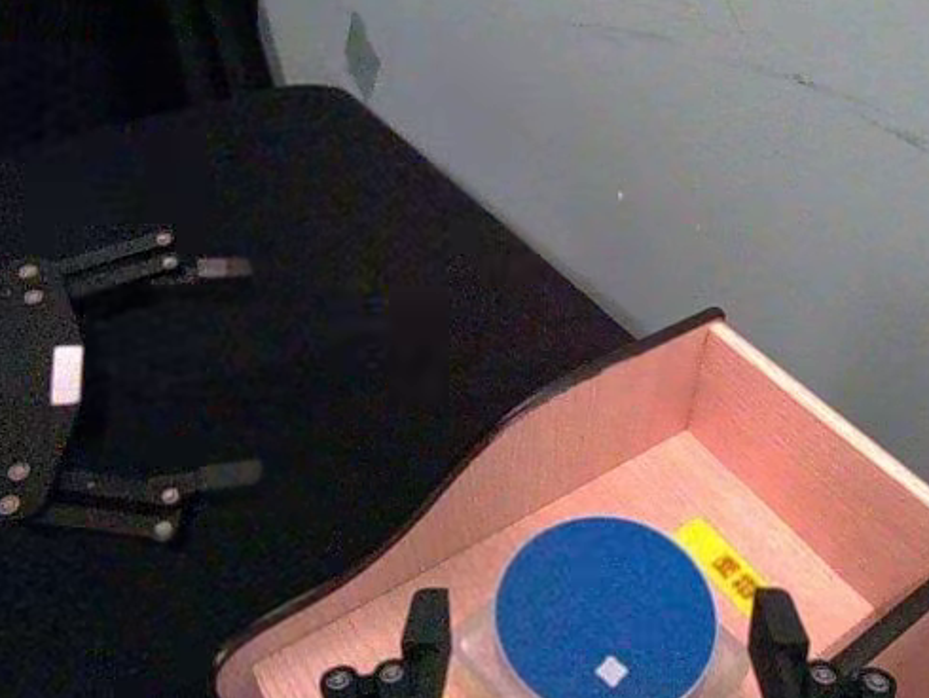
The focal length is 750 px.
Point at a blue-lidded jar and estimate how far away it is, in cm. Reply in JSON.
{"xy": [603, 617], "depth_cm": 17.3}
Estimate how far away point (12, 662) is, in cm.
29.8
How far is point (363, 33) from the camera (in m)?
0.61
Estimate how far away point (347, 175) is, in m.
0.57
